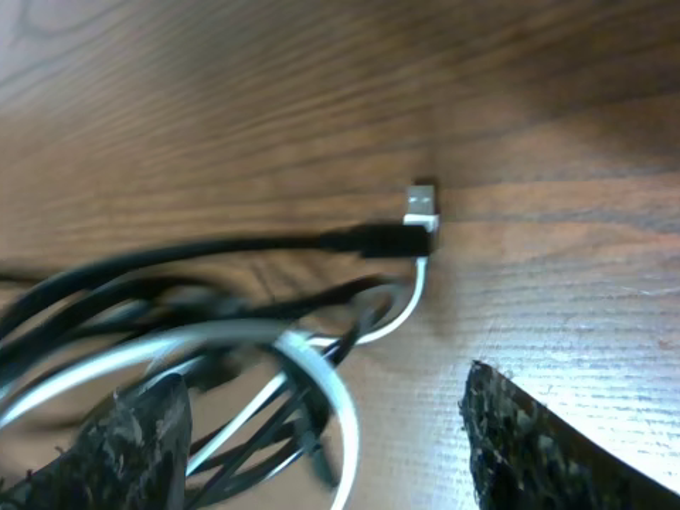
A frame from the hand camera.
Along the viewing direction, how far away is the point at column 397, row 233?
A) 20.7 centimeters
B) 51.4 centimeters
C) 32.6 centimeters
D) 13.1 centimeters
A
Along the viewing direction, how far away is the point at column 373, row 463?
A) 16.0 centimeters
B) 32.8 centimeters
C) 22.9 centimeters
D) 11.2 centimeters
C
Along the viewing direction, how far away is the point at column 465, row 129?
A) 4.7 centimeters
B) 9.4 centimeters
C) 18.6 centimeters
C
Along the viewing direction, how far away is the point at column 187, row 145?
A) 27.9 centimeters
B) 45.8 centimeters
A
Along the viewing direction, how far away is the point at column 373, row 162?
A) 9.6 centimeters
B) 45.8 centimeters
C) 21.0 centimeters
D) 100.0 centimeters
C
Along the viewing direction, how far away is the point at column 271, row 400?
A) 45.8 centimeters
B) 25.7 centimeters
B
